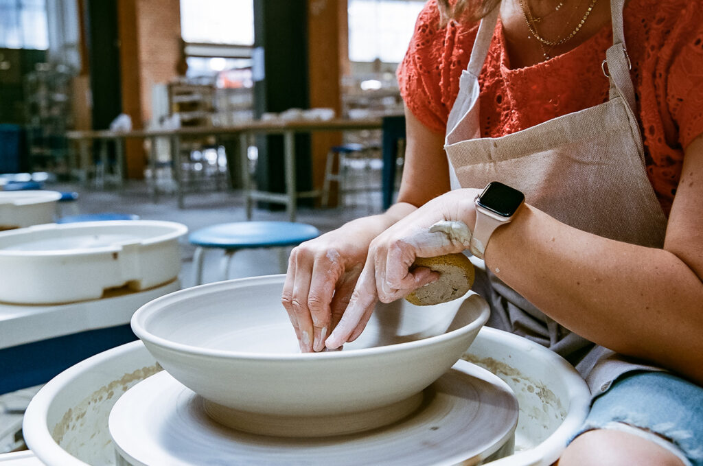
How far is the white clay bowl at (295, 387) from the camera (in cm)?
55.2
